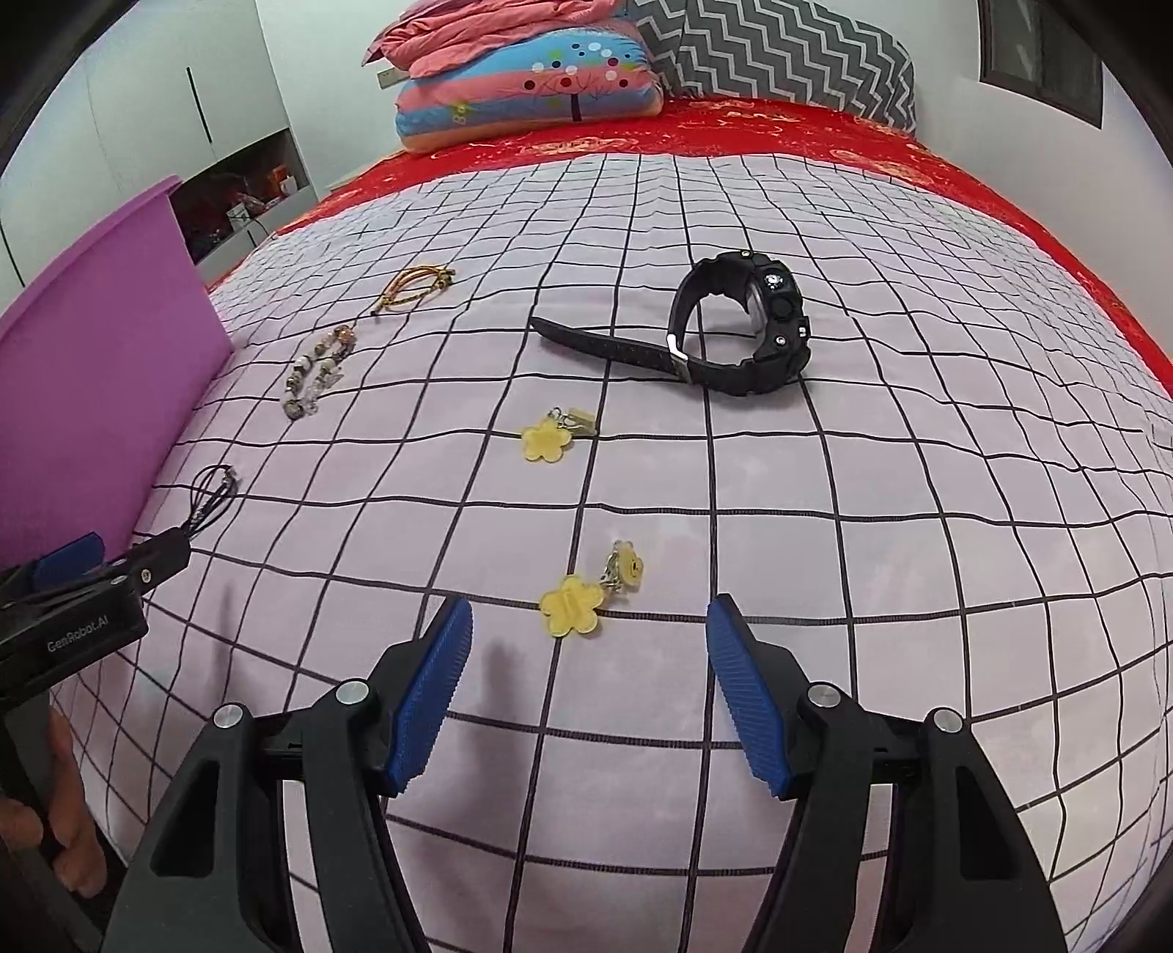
**Question:** For someone opposite the camera, to bring the flower charm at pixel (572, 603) closer to the chunky black rubber-strapped watch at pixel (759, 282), should I say move it to your right or left?
**Answer:** Left

**Question:** Looking from the camera, where would a wedge on the chunky black rubber-strapped watch stop it from drifting sideways into the flower charm, right or left?
**Answer:** Left

**Question:** With y growing downward, would a filter keeping objects whose y is smaller than the y of the chunky black rubber-strapped watch keep the flower charm?
**Answer:** No

